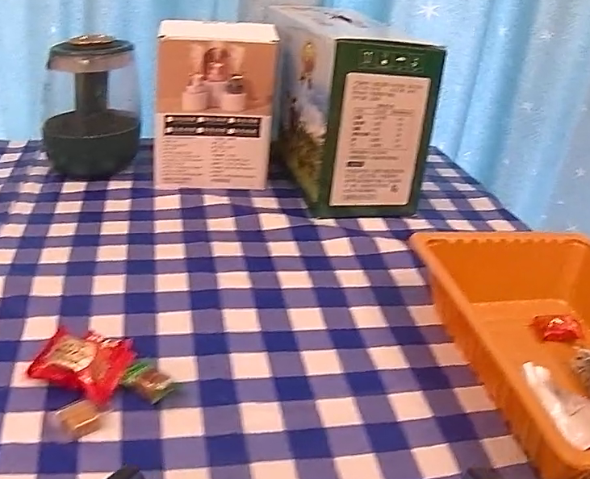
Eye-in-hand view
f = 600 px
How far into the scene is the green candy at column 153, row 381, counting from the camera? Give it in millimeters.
408 millimeters
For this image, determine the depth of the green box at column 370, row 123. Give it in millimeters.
626 millimeters
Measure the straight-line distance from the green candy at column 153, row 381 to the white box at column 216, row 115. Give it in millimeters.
358 millimeters
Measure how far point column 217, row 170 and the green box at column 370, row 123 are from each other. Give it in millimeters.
189 millimeters
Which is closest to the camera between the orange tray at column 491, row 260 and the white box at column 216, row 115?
the orange tray
